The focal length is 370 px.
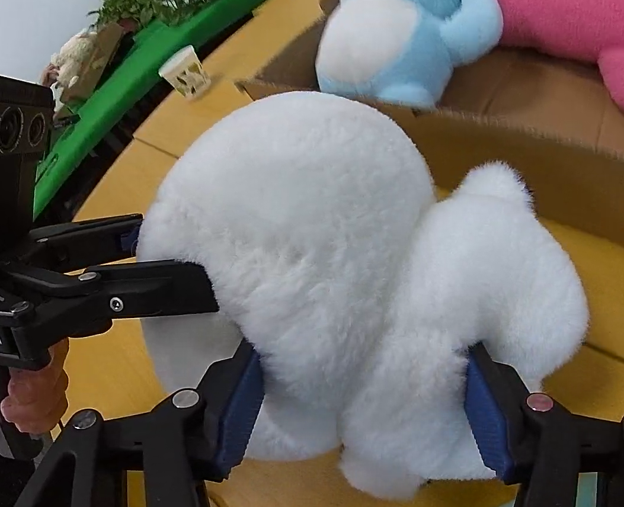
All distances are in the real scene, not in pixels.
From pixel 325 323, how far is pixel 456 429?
5.8cm

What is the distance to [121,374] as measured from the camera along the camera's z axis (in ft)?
1.013

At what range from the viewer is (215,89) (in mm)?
501

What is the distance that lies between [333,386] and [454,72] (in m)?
0.320

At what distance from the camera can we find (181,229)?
4.24 inches

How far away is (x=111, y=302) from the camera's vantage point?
0.342ft

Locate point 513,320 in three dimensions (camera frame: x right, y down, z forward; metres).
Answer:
(0.064, 0.023, 0.103)

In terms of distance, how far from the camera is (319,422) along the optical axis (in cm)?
11.5

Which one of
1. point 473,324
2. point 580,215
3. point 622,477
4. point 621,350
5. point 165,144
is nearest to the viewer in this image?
point 622,477

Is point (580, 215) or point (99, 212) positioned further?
point (99, 212)

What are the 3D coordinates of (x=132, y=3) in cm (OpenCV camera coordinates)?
(-99.4, -125.8, 140.1)

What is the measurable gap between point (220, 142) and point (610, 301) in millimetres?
210

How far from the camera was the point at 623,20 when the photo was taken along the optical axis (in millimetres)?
154

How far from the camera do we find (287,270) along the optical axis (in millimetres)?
100

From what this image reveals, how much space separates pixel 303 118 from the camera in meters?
0.106

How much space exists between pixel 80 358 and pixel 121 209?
0.660 ft

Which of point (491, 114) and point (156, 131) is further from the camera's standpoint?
point (156, 131)

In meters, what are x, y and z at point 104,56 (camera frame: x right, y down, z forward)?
(-0.832, -0.729, 1.091)

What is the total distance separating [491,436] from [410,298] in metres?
0.048

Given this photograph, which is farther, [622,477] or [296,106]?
[296,106]

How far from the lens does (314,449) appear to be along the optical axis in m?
0.121

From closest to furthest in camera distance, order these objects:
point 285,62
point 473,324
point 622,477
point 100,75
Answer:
point 622,477, point 473,324, point 285,62, point 100,75

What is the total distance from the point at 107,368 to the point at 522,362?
14.55 inches
